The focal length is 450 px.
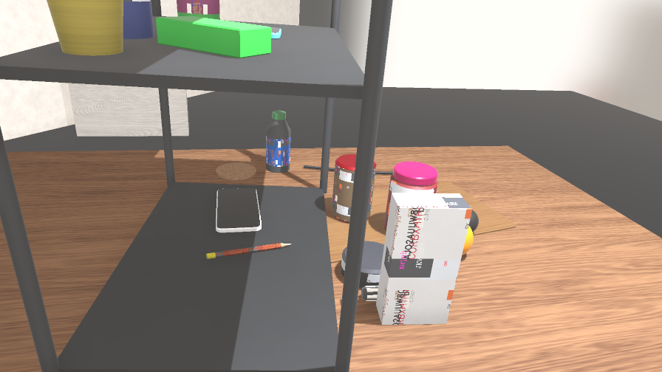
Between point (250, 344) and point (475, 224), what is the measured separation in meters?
0.45

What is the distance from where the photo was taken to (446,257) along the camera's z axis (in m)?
0.55

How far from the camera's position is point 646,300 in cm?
67.5

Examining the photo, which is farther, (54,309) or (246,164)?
(246,164)

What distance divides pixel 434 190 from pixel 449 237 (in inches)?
8.58

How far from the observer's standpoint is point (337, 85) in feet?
1.20

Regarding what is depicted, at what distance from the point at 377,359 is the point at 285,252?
23.8 cm

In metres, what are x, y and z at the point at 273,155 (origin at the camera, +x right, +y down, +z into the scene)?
(-0.129, -0.068, 0.996)

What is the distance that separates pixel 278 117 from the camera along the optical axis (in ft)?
3.19

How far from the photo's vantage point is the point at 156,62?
399mm

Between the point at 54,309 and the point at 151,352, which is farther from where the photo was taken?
the point at 54,309

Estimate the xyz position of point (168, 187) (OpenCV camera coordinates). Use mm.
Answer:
(-320, 4, 882)

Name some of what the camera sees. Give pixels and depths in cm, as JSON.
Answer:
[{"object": "bottle", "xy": [278, 143], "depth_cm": 98.3}, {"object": "coaster", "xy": [236, 171], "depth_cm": 99.3}, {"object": "phone", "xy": [237, 210], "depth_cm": 80.0}, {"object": "block", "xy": [214, 36], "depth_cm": 45.2}]

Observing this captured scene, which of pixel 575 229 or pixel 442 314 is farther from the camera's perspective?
pixel 575 229

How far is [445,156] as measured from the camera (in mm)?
1187

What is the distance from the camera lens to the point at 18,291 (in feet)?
1.95

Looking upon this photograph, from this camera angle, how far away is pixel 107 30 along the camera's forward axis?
405 mm

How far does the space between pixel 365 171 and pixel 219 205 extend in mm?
484
